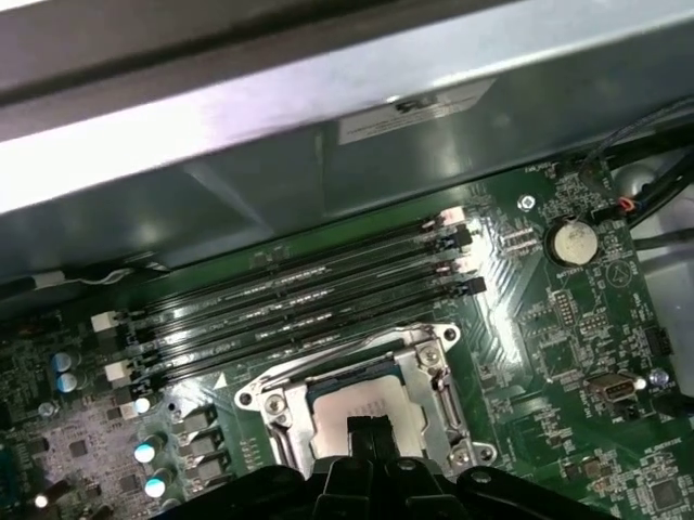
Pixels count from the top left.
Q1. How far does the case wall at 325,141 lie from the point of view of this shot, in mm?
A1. 87 mm.

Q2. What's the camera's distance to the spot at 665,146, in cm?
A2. Looks like 21.7 cm.

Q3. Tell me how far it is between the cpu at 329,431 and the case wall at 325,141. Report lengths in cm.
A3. It comes to 13.5 cm.

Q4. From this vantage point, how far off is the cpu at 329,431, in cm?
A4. Close to 18.1 cm.

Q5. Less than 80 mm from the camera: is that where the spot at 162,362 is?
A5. No

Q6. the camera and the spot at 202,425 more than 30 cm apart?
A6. No

